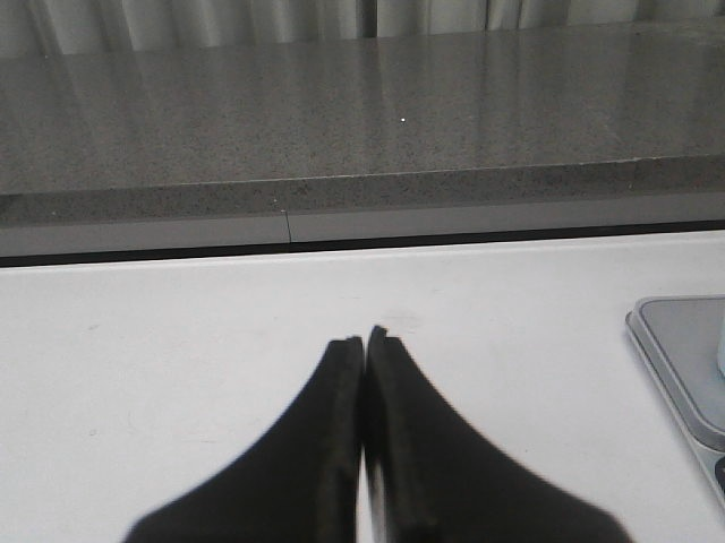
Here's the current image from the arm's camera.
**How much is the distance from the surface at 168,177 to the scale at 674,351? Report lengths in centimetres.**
50.9 cm

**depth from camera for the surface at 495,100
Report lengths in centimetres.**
75.2 cm

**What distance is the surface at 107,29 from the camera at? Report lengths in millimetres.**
1122 mm

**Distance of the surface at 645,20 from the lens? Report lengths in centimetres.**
111.0 cm

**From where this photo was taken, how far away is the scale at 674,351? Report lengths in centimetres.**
42.8 cm

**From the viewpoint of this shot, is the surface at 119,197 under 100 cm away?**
yes

